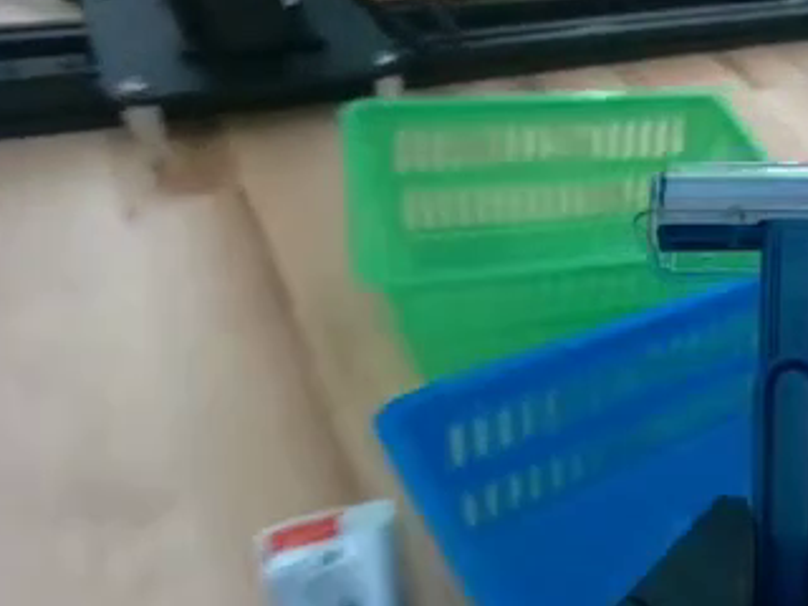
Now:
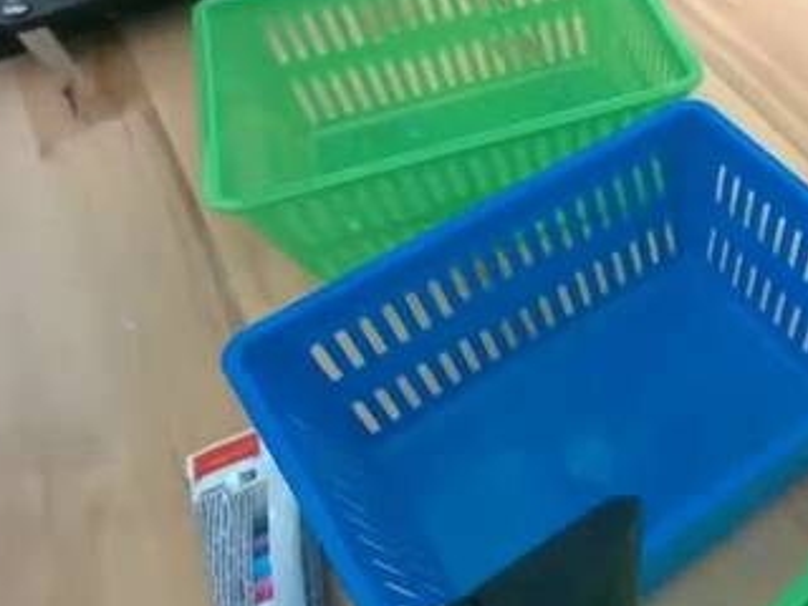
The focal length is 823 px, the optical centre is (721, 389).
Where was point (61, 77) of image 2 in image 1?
[152, 152]
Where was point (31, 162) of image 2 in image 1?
[115, 223]
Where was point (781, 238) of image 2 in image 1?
out of view
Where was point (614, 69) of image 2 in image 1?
hidden
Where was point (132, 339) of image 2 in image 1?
[205, 405]
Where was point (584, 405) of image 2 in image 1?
[681, 525]
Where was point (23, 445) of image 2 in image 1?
[72, 498]
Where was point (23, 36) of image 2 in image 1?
[129, 111]
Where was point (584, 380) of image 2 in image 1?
[680, 501]
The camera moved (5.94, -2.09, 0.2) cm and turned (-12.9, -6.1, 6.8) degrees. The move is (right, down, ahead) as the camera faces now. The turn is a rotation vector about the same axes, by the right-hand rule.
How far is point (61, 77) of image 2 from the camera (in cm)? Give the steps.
In image 1: (152, 152)
Lens distortion: too large to triangulate
Depth: about 35.7 cm
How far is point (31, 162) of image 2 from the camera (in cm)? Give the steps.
In image 1: (115, 223)
Lens distortion: too large to triangulate
Depth: about 32.7 cm
